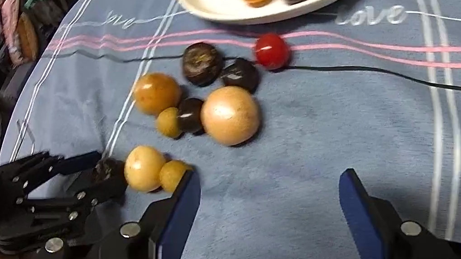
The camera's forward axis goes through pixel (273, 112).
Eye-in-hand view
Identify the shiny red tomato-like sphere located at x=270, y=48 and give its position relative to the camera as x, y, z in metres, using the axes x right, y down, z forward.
(-0.001, -0.046, 0.225)
